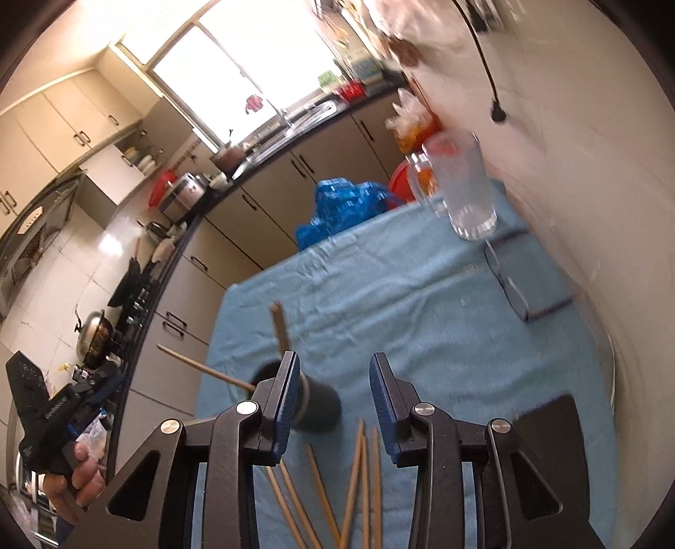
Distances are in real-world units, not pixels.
line length the point at (448, 395) to the point at (362, 287):
23 cm
the point at (410, 178) camera range:
35 cm
the point at (300, 106) depth value:
145 cm
the point at (430, 150) camera range:
30 cm
distance between the point at (293, 177) and the point at (410, 178):
112 cm
depth gap the point at (293, 177) vs the point at (448, 395):
106 cm
